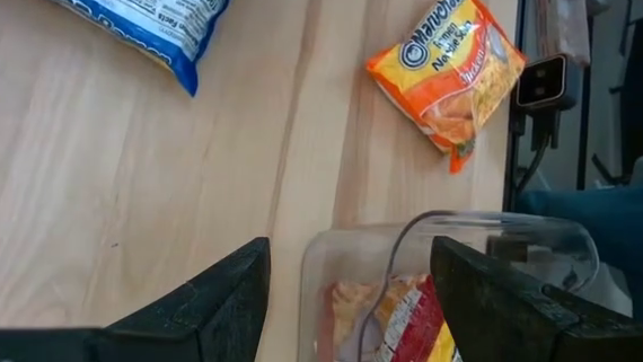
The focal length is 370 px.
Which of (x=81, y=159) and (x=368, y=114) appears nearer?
(x=81, y=159)

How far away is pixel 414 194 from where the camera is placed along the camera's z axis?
29.8 centimetres

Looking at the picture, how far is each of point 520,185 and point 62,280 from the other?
37.4 cm

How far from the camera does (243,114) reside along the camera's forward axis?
23.9 centimetres

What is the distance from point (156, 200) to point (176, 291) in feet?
0.507

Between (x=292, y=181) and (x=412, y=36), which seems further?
(x=412, y=36)

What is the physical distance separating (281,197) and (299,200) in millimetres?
13

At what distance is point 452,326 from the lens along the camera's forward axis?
92mm

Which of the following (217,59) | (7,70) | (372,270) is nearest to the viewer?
(7,70)

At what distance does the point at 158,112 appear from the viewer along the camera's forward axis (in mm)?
215

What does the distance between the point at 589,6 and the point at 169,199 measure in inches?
99.04

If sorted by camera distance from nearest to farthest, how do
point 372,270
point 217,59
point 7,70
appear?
point 7,70 < point 217,59 < point 372,270

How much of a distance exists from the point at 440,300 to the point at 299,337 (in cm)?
16.1

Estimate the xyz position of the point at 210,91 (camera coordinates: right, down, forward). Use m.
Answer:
(-0.070, -0.056, 0.230)

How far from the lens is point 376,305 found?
0.218 m

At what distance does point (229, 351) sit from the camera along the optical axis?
0.070 metres

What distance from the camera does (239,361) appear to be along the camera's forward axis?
0.250 ft

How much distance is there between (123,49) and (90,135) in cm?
5.4

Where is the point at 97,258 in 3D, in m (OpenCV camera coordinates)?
(-0.120, 0.042, 0.193)

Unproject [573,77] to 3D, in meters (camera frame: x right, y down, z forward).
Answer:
(0.229, -0.094, 0.332)

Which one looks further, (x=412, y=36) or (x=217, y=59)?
(x=412, y=36)

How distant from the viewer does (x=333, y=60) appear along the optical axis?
27.6 cm

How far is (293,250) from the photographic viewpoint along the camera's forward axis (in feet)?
0.803
